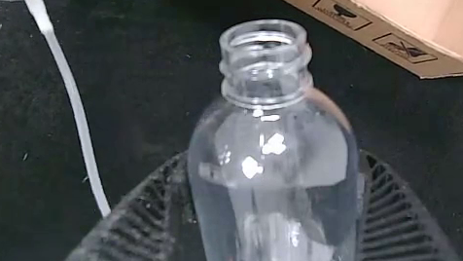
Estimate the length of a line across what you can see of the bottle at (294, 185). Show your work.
Real size: about 4.4 cm
Opposite edges: (191, 185), (356, 185)
Size in the image = 356 - 191 = 165 px
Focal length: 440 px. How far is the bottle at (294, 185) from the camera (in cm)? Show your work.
Depth = focal length * real size / size in the image = 440 * 4.4 / 165 = 11.7 cm
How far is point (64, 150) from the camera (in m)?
0.209
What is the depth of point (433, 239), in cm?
9.4
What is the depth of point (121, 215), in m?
0.102
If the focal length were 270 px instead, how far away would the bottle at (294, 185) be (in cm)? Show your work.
Depth = focal length * real size / size in the image = 270 * 4.4 / 165 = 7.2 cm
